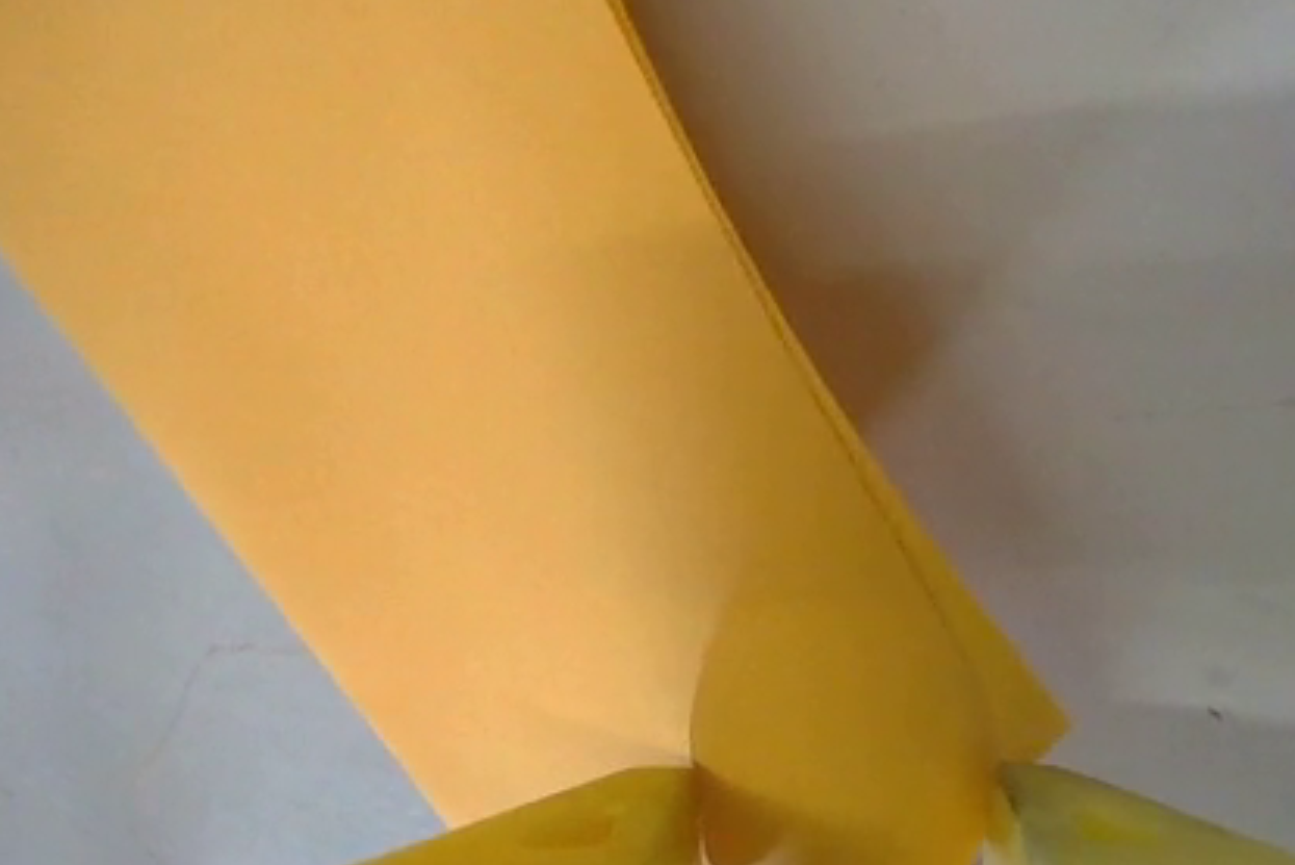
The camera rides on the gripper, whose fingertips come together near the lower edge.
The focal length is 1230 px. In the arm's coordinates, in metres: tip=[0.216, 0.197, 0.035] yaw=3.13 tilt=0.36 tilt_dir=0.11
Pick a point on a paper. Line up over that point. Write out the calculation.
Paper: at (304, 110)
Going straight down, the gripper lands at: (855, 806)
Error right in the picture ≈ -0.056 m
Error up in the picture ≈ 0.045 m
Picture right, in the arm's axes = (cos(yaw), sin(yaw)) = (cos(3.13), sin(3.13)) = (-1.000, 0.012)
Picture up, in the arm's axes = (-sin(yaw), cos(yaw)) = (-0.012, -1.000)
Move = error right · picture right + error up · picture up = -0.056 · (-1.000, 0.012) + 0.045 · (-0.012, -1.000) = (0.055, -0.046) m
Goal = tip + move = (0.216, 0.197) + (0.055, -0.046) = (0.271, 0.151) m
Length of the move = √(0.055² + (-0.046)²) = 0.072 m
Lined up before the move (within 0.02 m)? 0.072 ≥ 0.02, so no
